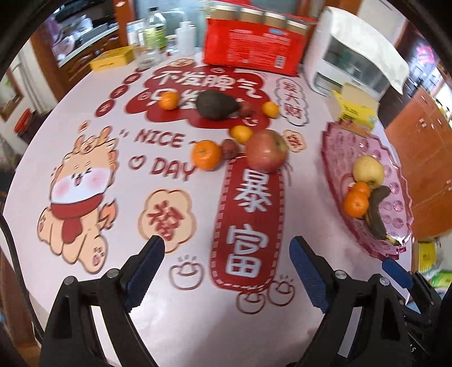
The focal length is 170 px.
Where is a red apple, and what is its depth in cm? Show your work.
Pixel: (265, 154)
Edges: (264, 172), (269, 129)
Span in pixels = √((269 - 264)² + (172 - 129)²) = 43 px
Real span ≈ 6.3 cm
Depth = focal length × real span / span in pixels = 170 × 6.3 / 43 = 24.9 cm
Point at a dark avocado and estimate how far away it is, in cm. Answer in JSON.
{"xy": [216, 106], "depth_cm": 27.4}
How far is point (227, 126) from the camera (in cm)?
30.6
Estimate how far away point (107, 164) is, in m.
0.25
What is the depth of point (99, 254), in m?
0.20
